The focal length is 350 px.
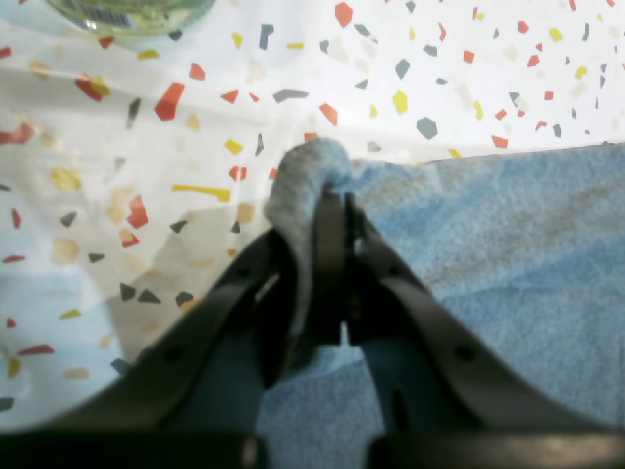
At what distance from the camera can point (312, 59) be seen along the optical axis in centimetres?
20.9

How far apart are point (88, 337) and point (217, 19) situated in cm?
17.9

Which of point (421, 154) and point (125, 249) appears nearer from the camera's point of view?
point (125, 249)

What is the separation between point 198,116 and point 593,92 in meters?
0.292

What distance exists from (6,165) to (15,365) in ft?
0.306

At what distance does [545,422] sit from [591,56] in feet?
1.085

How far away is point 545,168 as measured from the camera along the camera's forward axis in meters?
0.232

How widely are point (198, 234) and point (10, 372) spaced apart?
0.345ft

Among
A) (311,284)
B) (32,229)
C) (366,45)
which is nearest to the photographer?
(311,284)

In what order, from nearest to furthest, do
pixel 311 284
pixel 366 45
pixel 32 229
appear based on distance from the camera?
pixel 311 284
pixel 32 229
pixel 366 45

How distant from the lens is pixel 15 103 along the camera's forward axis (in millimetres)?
170

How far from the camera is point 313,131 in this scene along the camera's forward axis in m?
0.206

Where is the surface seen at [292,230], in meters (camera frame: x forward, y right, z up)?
(0.102, -0.006, 0.001)

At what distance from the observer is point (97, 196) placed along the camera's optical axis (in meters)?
0.176

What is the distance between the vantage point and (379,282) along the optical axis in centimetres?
8.5

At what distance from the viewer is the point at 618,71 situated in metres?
0.274

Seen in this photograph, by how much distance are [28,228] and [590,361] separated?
1.099ft

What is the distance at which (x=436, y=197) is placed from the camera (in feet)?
0.640

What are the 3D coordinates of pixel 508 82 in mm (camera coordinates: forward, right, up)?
(246, 138, 107)

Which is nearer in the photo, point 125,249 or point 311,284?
point 311,284

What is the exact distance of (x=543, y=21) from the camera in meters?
0.258

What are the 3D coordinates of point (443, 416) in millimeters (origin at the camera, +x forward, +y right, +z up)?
(57, 22, -30)

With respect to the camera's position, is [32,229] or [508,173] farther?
[508,173]
